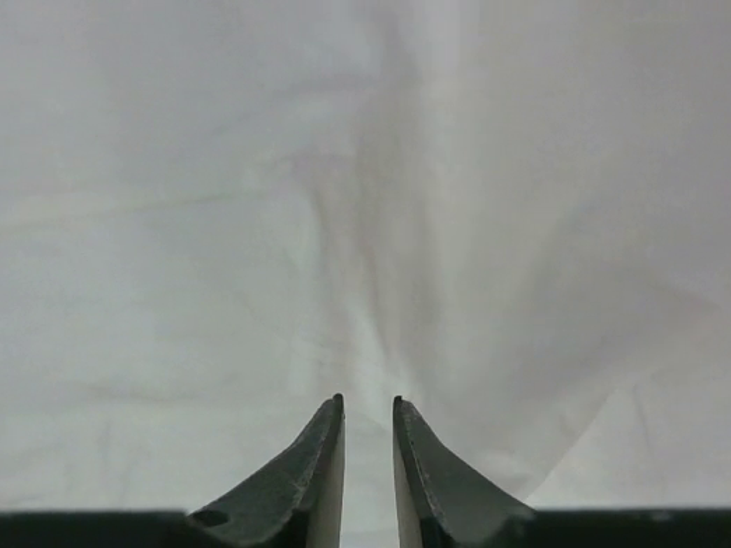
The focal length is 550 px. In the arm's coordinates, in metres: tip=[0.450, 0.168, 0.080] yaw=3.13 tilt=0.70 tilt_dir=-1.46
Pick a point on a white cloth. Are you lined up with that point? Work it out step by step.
White cloth: at (534, 217)
Spot straight below the gripper: (385, 364)
Error right in the image ≈ 0.053 m
Error up in the image ≈ 0.055 m
Image right, in the arm's axes = (cos(yaw), sin(yaw)) = (cos(3.13), sin(3.13)) = (-1.000, 0.012)
Image up, in the arm's axes = (-sin(yaw), cos(yaw)) = (-0.012, -1.000)
Move = error right × image right + error up × image up = 0.053 × (-1.000, 0.012) + 0.055 × (-0.012, -1.000) = (-0.054, -0.054) m
Target = tip + move = (0.450, 0.168) + (-0.054, -0.054) = (0.396, 0.114) m
Distance to move = √((-0.054)² + (-0.054)²) = 0.076 m
Lined up (within 0.02 m)? 0.076 ≥ 0.02, so no
